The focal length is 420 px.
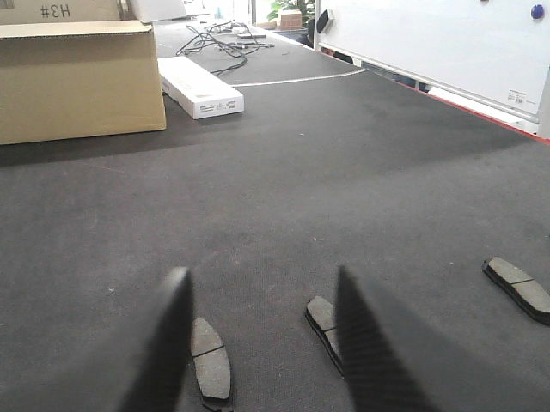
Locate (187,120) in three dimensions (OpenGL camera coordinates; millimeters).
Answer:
(-195, 176, -1096)

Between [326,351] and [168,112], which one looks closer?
[326,351]

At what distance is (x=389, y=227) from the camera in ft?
2.108

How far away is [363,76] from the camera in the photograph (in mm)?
1465

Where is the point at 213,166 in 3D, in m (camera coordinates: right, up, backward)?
(-0.099, 0.043, -0.844)

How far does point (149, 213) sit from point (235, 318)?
0.280 metres

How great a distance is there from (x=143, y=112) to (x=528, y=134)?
2.909 ft

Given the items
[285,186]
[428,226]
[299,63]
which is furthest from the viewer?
[299,63]

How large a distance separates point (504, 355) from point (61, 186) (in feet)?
2.387

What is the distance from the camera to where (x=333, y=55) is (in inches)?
76.68

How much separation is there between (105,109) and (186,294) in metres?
0.943

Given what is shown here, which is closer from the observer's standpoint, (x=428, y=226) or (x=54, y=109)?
(x=428, y=226)

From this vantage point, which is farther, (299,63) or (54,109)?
(299,63)

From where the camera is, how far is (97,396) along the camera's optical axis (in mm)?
72

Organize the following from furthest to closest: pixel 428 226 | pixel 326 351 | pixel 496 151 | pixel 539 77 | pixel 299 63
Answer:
pixel 299 63 > pixel 539 77 > pixel 496 151 > pixel 428 226 > pixel 326 351

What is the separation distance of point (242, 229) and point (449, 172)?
42.8 centimetres

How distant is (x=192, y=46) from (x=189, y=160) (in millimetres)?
1377

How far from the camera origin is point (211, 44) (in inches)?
79.24

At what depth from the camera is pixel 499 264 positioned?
54.5 centimetres

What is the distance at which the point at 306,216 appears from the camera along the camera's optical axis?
674mm

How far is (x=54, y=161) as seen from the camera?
0.881 metres

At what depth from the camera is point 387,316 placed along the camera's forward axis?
0.094 meters

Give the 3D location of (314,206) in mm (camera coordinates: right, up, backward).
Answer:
(85, -30, -702)
